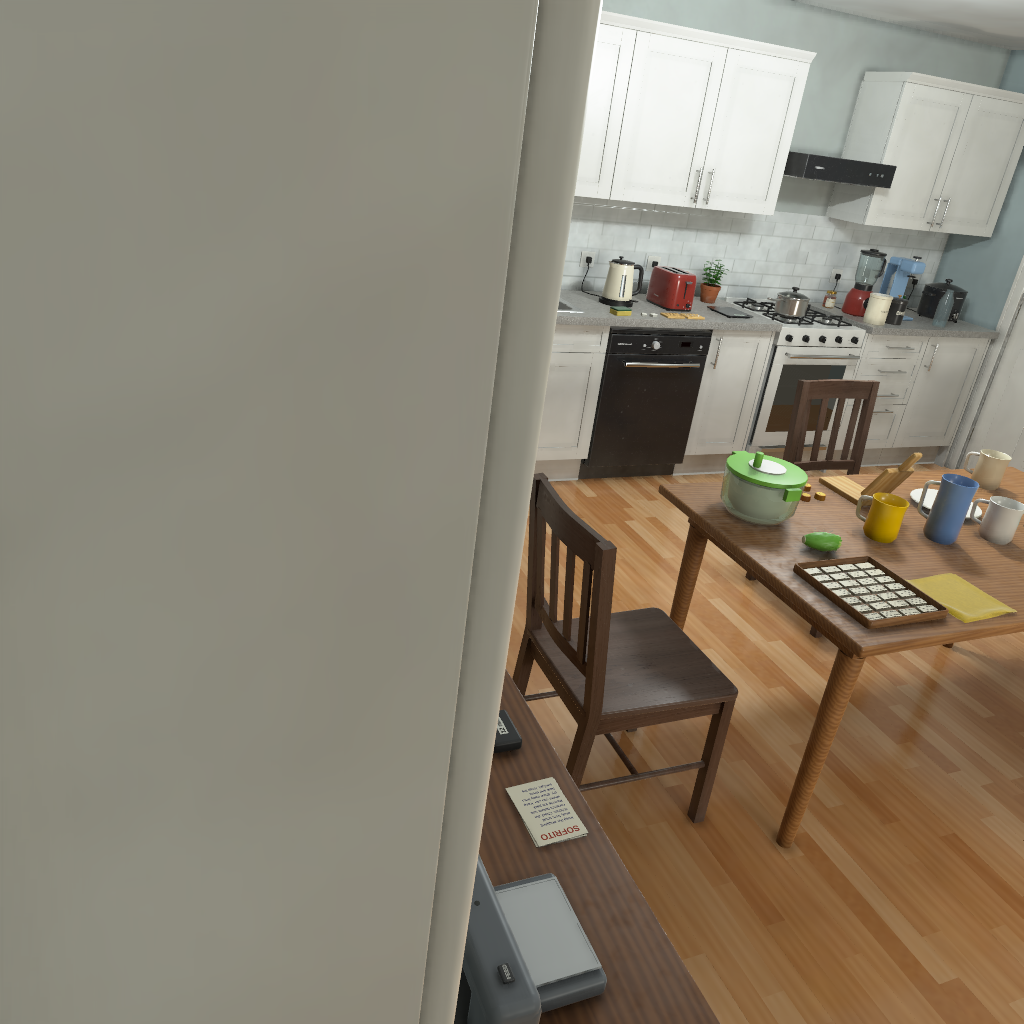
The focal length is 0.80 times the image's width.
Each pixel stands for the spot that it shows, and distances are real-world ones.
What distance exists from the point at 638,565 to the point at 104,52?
3659 mm

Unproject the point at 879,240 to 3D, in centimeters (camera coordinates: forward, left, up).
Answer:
(518.2, -229.7, 169.7)

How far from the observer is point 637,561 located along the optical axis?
3735mm

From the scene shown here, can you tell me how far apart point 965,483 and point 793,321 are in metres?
2.382

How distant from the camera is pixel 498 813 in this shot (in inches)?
47.39

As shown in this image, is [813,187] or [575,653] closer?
[575,653]

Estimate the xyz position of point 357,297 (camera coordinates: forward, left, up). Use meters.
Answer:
(0.133, 0.025, 0.034)

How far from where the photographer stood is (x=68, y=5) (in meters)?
0.103

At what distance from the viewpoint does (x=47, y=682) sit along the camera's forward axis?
0.142 m

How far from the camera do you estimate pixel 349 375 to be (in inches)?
5.43

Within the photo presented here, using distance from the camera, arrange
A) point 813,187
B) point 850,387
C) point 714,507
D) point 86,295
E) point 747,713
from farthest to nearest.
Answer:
point 813,187, point 850,387, point 747,713, point 714,507, point 86,295

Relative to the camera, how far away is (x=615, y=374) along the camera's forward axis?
165.57 inches

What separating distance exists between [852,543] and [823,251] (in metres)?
3.300

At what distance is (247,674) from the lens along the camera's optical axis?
156mm

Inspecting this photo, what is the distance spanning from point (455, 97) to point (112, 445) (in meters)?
0.075

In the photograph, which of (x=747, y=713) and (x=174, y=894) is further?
(x=747, y=713)

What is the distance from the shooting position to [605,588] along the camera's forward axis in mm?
1835

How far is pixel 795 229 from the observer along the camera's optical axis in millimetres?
4918

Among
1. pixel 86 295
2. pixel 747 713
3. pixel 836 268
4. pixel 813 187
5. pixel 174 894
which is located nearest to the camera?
pixel 86 295

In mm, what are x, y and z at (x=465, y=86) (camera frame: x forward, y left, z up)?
(125, 7, 64)

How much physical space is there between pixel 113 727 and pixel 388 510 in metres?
0.064

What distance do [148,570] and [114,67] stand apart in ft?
0.248
